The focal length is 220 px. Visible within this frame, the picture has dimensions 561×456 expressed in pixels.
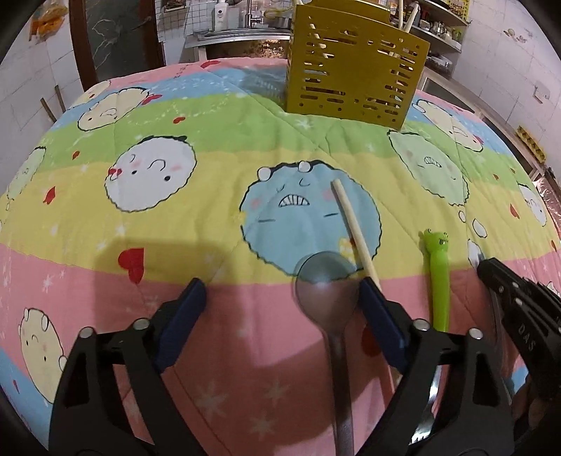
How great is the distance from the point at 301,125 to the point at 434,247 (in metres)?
0.164

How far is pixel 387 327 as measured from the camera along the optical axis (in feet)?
0.245

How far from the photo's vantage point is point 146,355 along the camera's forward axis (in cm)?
5.1

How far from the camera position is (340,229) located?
0.136 metres

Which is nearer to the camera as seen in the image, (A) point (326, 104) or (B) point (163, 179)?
(B) point (163, 179)

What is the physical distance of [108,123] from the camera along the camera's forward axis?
0.202 m

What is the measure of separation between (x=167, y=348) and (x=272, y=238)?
0.282 ft

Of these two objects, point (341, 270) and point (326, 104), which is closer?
point (341, 270)

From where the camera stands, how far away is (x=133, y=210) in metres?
0.134

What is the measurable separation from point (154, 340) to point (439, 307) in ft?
0.505

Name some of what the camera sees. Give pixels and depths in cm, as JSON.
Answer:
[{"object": "metal spoon", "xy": [326, 291], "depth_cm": 11.3}, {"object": "quilt", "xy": [176, 246], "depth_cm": 12.3}, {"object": "pale chopstick", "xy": [354, 228], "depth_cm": 13.4}, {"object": "green frog-handled utensil", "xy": [438, 281], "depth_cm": 11.2}]

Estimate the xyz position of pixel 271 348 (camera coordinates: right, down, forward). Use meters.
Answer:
(-0.005, 0.062, 0.095)

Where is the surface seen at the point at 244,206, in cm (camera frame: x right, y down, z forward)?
(-2.4, -1.1, 14.3)

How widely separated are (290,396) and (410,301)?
89 millimetres

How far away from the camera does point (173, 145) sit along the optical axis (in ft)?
0.580

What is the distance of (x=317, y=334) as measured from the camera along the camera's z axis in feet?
0.326

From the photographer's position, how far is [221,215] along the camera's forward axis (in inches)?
5.42

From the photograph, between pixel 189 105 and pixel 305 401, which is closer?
pixel 305 401
